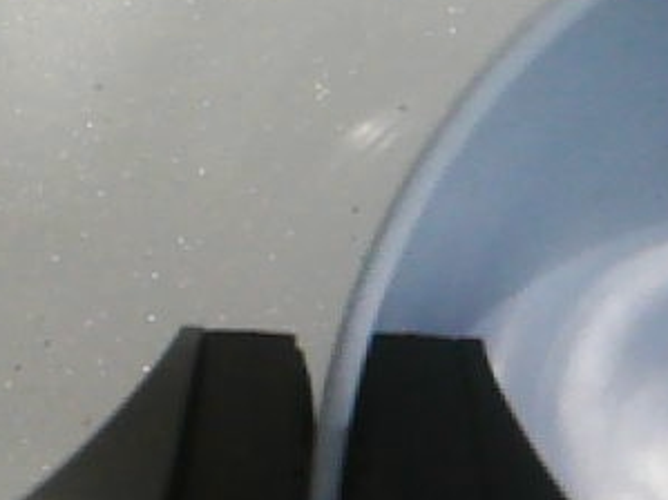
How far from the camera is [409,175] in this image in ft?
0.54

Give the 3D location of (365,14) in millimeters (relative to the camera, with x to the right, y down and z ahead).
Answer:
(5, -36, 167)

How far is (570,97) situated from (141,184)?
6.4 centimetres

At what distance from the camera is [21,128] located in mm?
159

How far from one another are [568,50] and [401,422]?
56 millimetres

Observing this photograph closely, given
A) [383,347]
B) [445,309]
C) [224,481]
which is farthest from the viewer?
[445,309]

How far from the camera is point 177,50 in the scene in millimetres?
163

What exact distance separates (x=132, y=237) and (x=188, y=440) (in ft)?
0.23

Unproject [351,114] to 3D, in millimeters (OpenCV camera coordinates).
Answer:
(3, -21, 167)

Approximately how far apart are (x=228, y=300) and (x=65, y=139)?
3.4 centimetres

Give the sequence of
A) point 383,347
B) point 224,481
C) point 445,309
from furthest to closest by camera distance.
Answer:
point 445,309
point 383,347
point 224,481

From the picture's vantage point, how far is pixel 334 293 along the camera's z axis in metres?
0.17

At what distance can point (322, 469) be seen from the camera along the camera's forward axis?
3.93 inches

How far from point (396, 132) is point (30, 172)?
0.06 m

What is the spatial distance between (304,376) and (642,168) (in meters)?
0.07

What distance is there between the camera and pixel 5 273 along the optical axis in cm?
15.9

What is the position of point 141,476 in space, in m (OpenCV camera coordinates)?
(-0.015, 0.018, 0.087)

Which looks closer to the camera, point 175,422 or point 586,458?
point 175,422

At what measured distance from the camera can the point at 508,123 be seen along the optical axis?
0.452ft

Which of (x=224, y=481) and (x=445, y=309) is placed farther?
(x=445, y=309)

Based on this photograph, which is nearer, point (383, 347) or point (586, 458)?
point (383, 347)

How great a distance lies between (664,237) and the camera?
16.5 centimetres

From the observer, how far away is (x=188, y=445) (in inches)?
3.75
